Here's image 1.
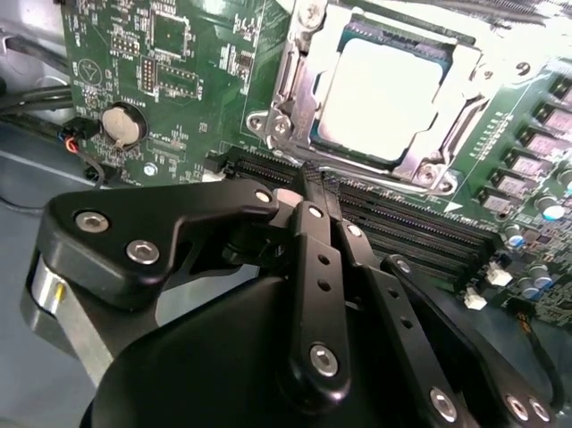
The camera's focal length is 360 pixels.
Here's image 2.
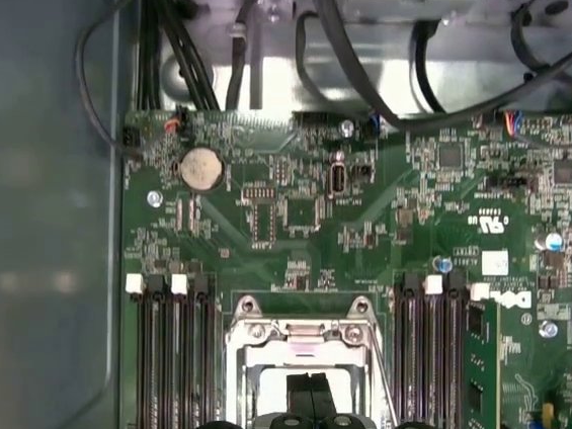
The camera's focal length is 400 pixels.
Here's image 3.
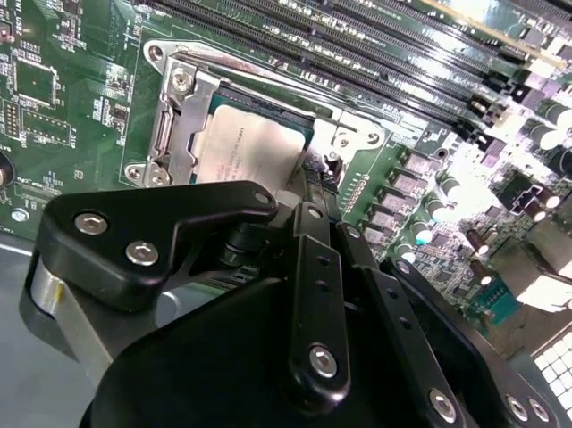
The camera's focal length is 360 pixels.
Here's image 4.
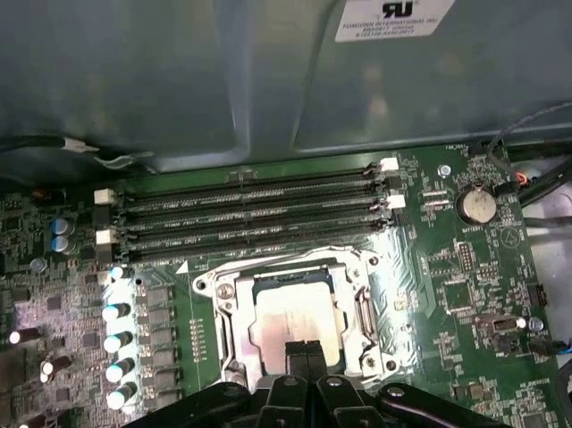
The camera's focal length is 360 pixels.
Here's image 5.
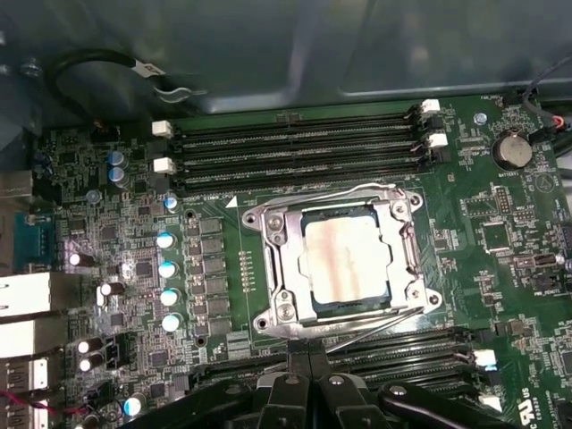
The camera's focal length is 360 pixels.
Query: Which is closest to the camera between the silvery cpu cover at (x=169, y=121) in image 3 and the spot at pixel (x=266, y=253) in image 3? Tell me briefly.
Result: The spot at pixel (x=266, y=253) in image 3.
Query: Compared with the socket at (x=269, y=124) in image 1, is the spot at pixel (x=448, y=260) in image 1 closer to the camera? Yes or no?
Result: no
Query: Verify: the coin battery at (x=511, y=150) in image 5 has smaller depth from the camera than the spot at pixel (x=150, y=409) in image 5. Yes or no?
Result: no
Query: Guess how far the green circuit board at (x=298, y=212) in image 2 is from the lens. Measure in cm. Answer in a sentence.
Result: The depth is 19.9 centimetres.
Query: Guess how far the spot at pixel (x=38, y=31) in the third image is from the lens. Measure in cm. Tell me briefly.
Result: Roughly 13.4 centimetres.
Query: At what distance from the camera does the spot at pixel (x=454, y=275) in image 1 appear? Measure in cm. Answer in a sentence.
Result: It's 19.2 centimetres away.
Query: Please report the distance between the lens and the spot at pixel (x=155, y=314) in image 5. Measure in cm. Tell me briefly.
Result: 18.1 centimetres or so.
